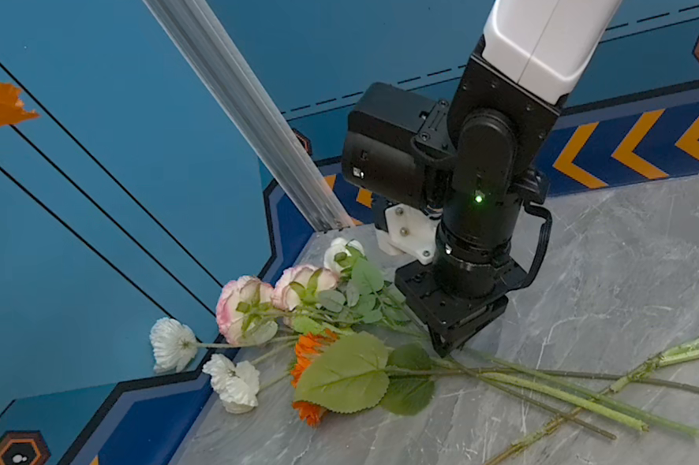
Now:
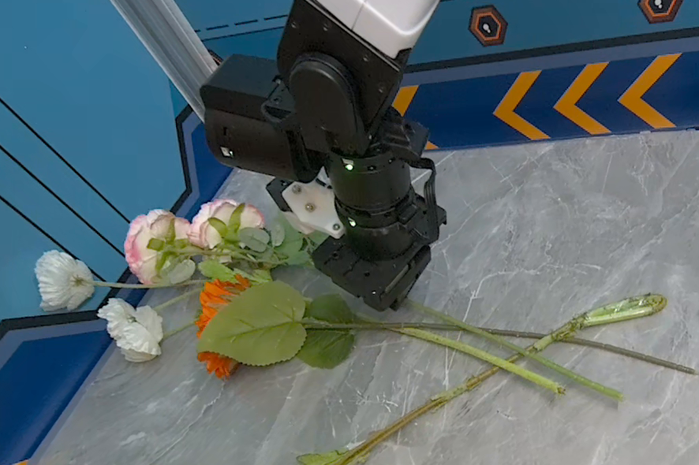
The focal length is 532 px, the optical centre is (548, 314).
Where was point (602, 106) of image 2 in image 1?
[659, 151]
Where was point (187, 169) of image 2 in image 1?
[273, 237]
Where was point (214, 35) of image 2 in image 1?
[298, 115]
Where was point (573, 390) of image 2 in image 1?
[655, 431]
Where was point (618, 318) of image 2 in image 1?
[694, 357]
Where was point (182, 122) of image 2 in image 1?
[269, 194]
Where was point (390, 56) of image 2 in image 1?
moved
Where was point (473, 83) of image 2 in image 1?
hidden
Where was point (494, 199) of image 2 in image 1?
[559, 247]
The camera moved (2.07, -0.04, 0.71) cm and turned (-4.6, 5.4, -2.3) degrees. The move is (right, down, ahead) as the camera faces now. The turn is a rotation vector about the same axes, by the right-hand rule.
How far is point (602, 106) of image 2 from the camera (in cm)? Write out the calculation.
In image 1: (659, 151)
Lens distortion: small, but non-square pixels can throw off triangulation
Depth by eye ≈ 66.9 cm
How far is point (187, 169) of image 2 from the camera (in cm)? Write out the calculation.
In image 1: (273, 237)
Lens distortion: small, but non-square pixels can throw off triangulation
Depth by eye ≈ 72.3 cm
